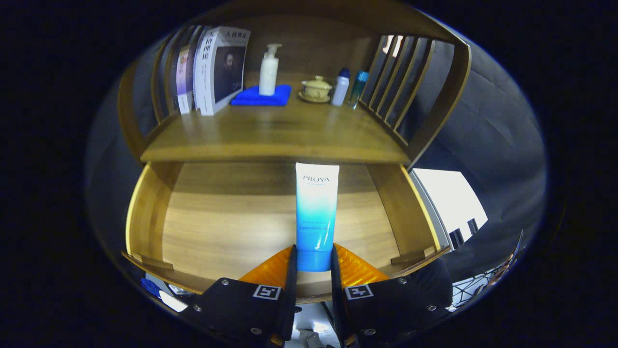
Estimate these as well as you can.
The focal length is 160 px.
[request] For my depth test, please say which of the blue cloth and the countertop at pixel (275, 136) is the farther object.
[reply] The blue cloth.
[request] the tube how wide
Report lengths in cm. Spell it out.
[reply] Three centimetres.
[request] Of the two, the white pump bottle and the tube, which one is farther back?
[reply] The white pump bottle.
[request] How far away does the saucer sit from the point where this was shot in cm? Spell it out.
[reply] Thirty-six centimetres.
